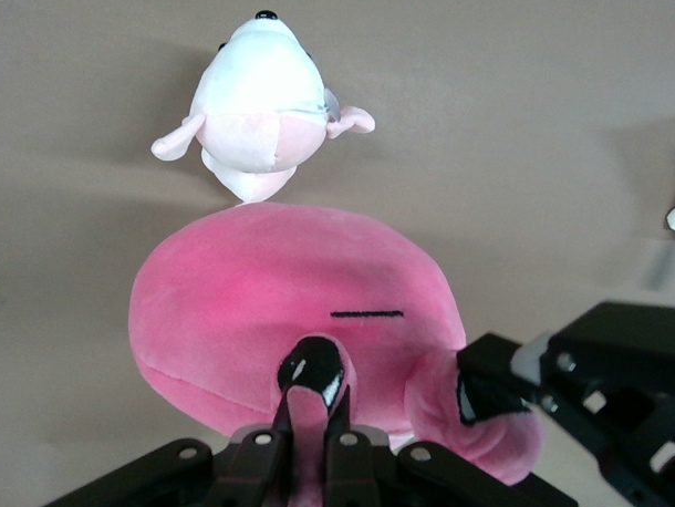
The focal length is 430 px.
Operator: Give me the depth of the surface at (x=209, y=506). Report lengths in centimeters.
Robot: 8.6
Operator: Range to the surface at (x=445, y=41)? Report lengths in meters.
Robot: 0.490
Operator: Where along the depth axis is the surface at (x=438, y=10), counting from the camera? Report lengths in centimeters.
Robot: 47.8
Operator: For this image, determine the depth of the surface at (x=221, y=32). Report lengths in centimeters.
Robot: 41.9
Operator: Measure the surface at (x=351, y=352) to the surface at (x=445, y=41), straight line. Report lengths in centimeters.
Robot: 43.6
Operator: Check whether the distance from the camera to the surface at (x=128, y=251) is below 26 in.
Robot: yes
